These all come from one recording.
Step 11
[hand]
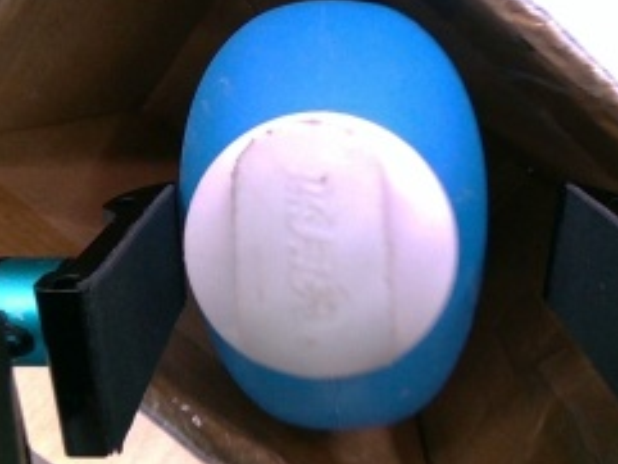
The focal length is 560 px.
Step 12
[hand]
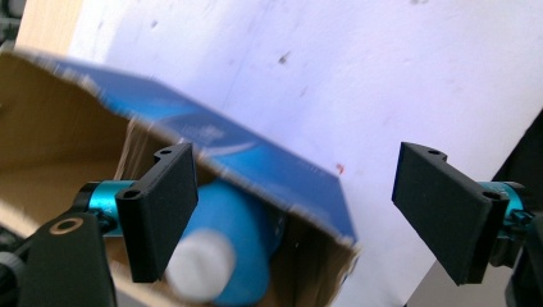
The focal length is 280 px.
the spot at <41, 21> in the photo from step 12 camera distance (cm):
33.5
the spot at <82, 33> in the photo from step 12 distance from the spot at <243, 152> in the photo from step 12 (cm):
27.9
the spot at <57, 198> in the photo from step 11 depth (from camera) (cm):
13.7
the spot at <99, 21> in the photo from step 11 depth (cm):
15.2
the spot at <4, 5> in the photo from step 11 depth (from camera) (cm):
10.5
